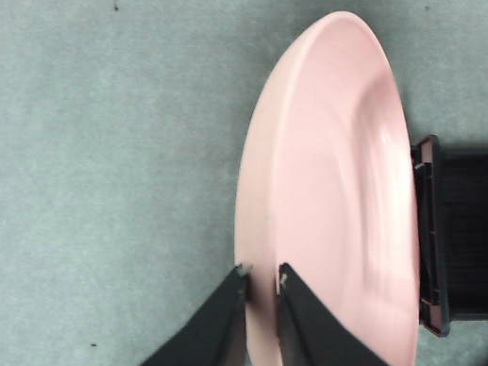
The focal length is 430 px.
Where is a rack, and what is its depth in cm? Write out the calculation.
Pixel: (487, 233)
Endpoints: (484, 149), (484, 320)
Apparent span = 320 - 149 = 171 px
Actual span: about 11.1 cm
Depth = focal length * actual span / apparent span = 430 * 11.1 / 171 = 27.9 cm
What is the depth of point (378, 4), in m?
0.33
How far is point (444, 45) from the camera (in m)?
0.32
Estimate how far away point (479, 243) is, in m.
0.29
